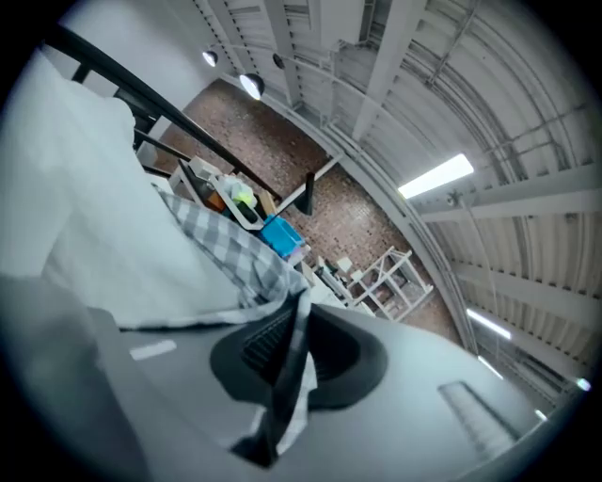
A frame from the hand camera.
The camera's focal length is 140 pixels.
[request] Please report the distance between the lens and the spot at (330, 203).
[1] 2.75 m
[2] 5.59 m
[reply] 1
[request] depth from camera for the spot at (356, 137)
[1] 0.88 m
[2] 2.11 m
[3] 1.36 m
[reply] 2
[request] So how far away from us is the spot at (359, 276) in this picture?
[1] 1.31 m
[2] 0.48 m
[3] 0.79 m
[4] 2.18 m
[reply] 4
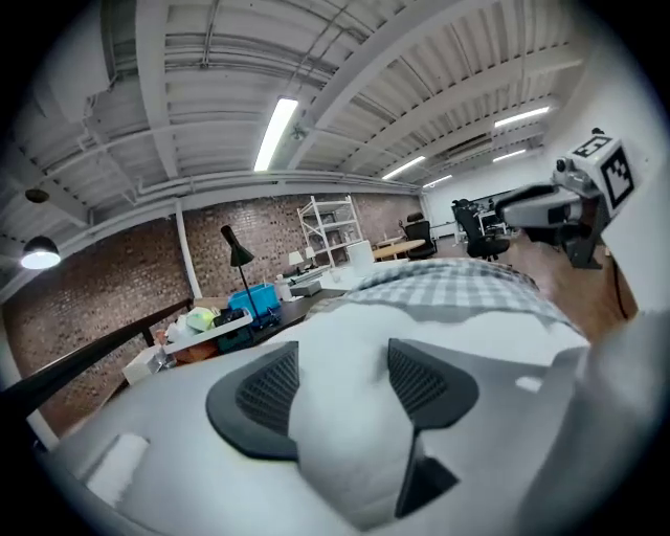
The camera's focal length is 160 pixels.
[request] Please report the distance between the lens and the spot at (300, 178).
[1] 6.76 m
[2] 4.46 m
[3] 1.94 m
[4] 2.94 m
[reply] 4
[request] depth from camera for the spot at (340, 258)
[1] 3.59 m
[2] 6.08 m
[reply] 1
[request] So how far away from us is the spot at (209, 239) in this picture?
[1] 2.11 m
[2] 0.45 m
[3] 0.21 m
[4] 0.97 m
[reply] 1
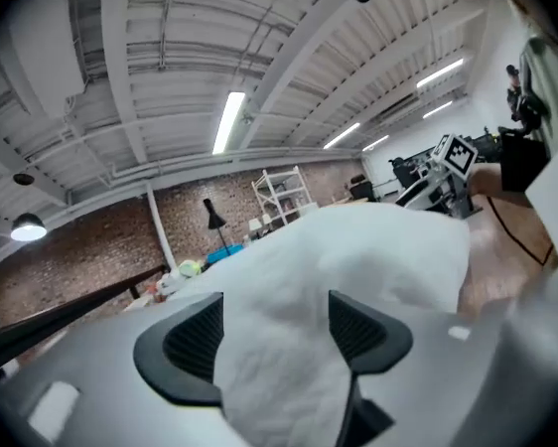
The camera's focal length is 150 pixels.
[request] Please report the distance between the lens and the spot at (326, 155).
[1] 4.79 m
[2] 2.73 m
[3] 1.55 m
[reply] 1
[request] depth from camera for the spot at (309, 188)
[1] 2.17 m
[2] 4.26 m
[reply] 2
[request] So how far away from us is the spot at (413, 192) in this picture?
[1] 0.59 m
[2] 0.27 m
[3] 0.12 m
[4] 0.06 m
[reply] 2
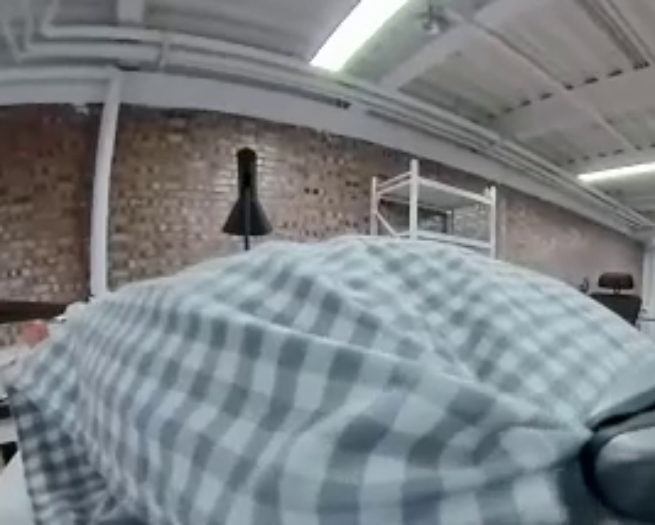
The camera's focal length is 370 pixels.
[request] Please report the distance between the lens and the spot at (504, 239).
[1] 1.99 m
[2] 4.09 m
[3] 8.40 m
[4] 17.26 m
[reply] 2
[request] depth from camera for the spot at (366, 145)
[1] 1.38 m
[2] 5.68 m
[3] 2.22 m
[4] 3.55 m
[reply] 4
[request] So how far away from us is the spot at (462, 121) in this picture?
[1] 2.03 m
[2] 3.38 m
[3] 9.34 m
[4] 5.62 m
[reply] 2
